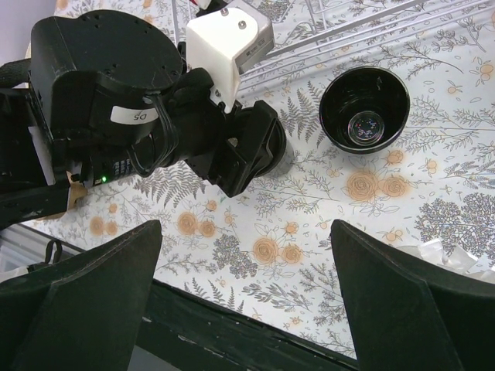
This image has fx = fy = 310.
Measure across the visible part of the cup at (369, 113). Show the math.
Physical span ≈ 9.0 cm
Opposite edges: (334, 79), (395, 139)
Span in the image = √((395 − 334)² + (139 − 79)²) = 86 px
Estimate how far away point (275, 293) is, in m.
0.459
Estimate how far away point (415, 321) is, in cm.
7.5
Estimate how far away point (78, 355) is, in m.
0.079
